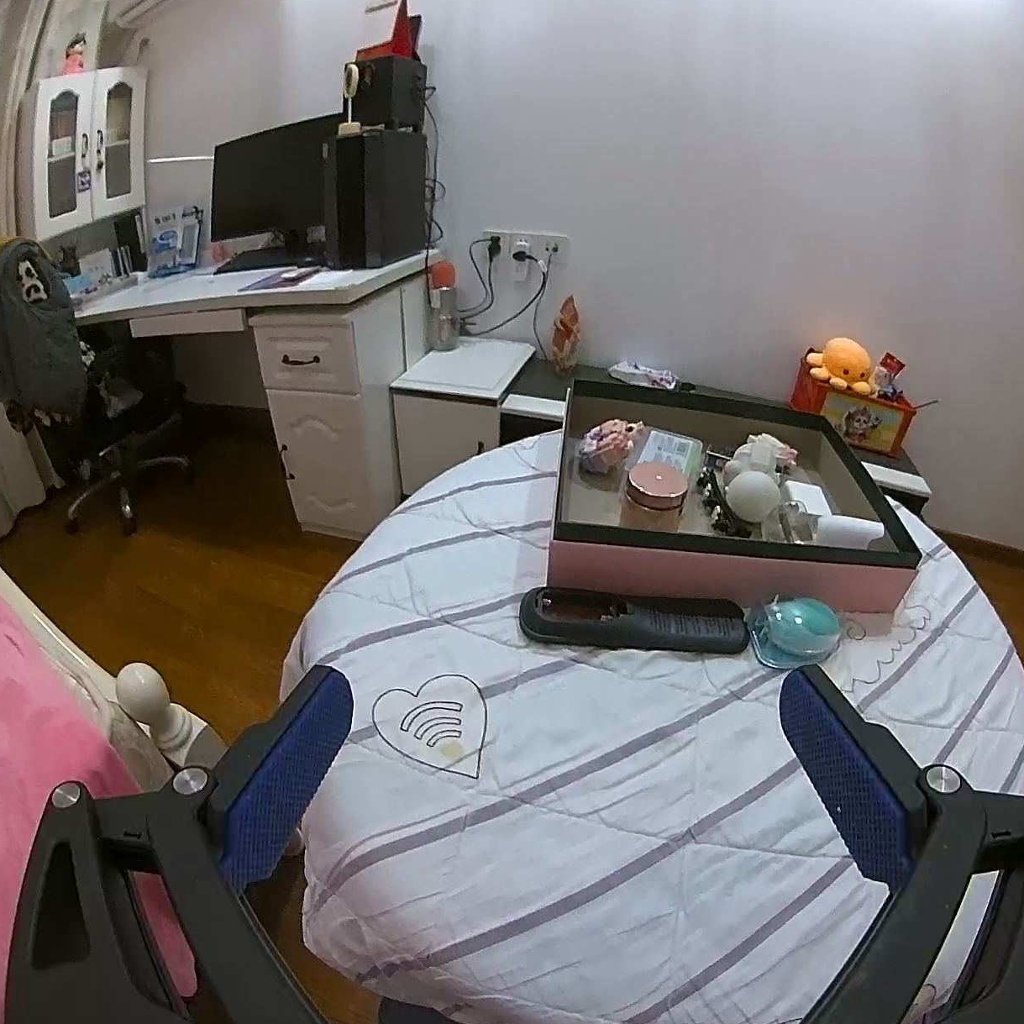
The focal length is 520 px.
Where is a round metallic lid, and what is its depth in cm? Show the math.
Position in the image: (655, 485)
Endpoints: (627, 480), (686, 492)
Apparent size = √((686 - 627)² + (492 - 480)²) = 60 px
Physical size ≈ 4.4 cm
Distance = focal length × physical size / apparent size = 520 × 4.4 / 60 = 38.1 cm
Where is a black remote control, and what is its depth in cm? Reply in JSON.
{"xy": [571, 617], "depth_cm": 32.2}
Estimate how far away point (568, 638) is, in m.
0.32
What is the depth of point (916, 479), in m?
1.20
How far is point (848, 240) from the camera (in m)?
1.16
